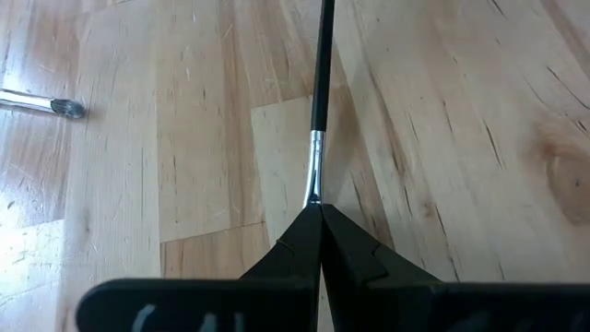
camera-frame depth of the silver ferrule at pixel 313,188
About 0.113 m.
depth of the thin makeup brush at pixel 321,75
About 0.124 m.
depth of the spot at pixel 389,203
About 0.109 m.
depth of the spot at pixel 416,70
About 0.124 m.
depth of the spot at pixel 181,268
About 0.113 m.
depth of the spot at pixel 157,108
About 0.137 m.
